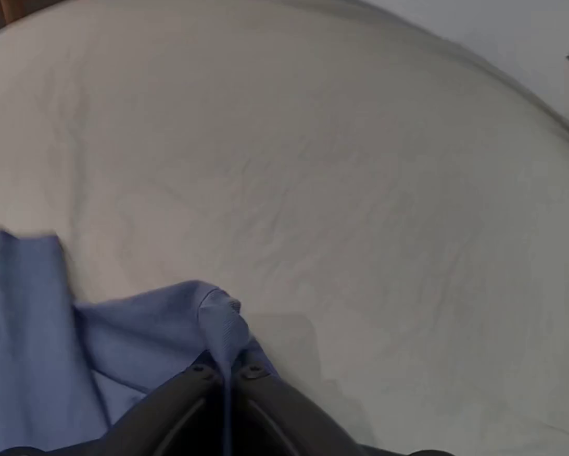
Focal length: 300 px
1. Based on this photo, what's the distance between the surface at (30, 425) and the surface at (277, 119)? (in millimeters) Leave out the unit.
308
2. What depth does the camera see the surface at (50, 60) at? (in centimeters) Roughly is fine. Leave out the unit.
32
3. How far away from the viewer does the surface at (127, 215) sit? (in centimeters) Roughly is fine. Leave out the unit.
18
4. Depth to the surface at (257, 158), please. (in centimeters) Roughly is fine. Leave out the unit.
24
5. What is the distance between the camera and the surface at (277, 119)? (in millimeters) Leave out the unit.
278
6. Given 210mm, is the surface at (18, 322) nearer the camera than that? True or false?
true
